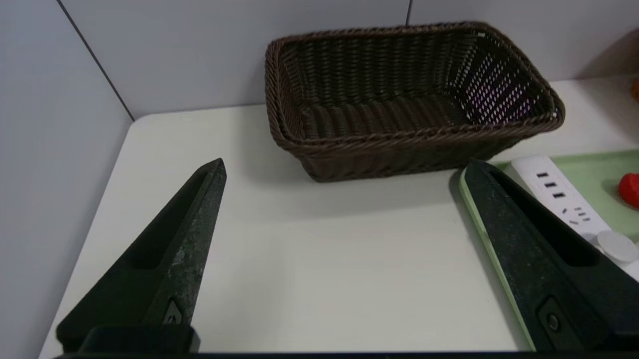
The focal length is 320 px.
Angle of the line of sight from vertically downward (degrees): 38 deg
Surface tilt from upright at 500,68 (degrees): 14 deg
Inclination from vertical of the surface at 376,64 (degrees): 7 deg
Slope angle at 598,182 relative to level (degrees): 1 deg
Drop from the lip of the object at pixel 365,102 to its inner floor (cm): 9 cm
